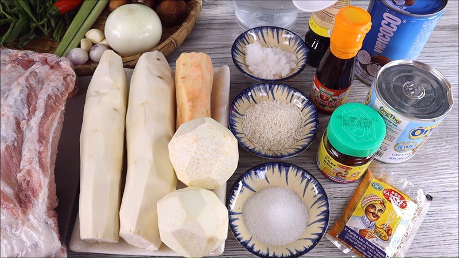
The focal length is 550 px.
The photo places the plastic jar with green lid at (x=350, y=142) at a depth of 48.8 centimeters.
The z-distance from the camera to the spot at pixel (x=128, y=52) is 62.7 centimeters.
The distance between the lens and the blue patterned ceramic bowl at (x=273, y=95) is 58.7 centimeters.
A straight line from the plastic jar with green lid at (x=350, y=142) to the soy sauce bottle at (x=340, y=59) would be 9.1 centimeters long.
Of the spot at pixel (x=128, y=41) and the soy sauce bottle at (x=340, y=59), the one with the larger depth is the spot at pixel (x=128, y=41).
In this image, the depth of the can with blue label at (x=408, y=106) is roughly 50.4 centimeters.
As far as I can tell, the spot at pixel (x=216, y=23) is 69.6 centimeters from the camera.
